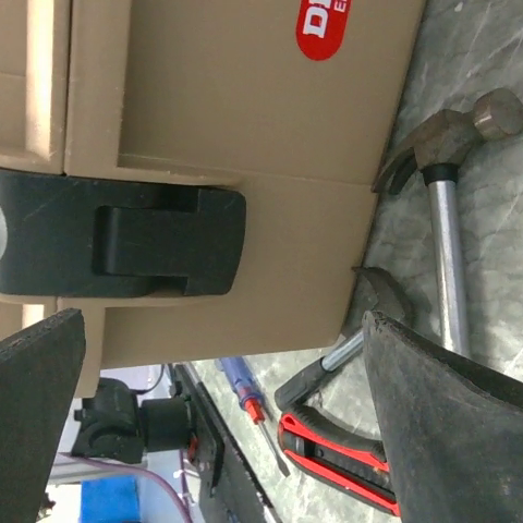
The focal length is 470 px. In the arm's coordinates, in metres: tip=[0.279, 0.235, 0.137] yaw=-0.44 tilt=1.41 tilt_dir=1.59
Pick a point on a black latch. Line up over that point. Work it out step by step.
Black latch: at (85, 236)
Spot straight below the gripper: (516, 327)
Gap right in the image ~ -0.050 m
Gap up in the image ~ 0.035 m
Image right, in the arm's axes = (cos(yaw), sin(yaw)) = (cos(-0.44), sin(-0.44)) = (0.905, -0.426)
Image up, in the arm's axes = (-sin(yaw), cos(yaw)) = (0.426, 0.905)
Move = gap right * image right + gap up * image up = -0.050 * (0.905, -0.426) + 0.035 * (0.426, 0.905) = (-0.030, 0.053) m
Target = tip + move = (0.279, 0.235) + (-0.030, 0.053) = (0.249, 0.288) m
Length of the move = sqrt((-0.030)**2 + 0.053**2) = 0.061 m
Lined up already (within 0.02 m)? 0.061 >= 0.02, so no
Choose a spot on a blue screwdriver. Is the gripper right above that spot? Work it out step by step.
Blue screwdriver: at (235, 369)
Spot straight below the gripper: (516, 327)
Gap right in the image ~ -0.293 m
Gap up in the image ~ -0.022 m
Image right, in the arm's axes = (cos(yaw), sin(yaw)) = (cos(-0.44), sin(-0.44)) = (0.905, -0.426)
Image up, in the arm's axes = (-sin(yaw), cos(yaw)) = (0.426, 0.905)
Move = gap right * image right + gap up * image up = -0.293 * (0.905, -0.426) + (-0.022) * (0.426, 0.905) = (-0.275, 0.105) m
Target = tip + move = (0.279, 0.235) + (-0.275, 0.105) = (0.004, 0.340) m
Length of the move = sqrt((-0.275)**2 + 0.105**2) = 0.294 m
Lined up (within 0.02 m)? 0.294 >= 0.02, so no
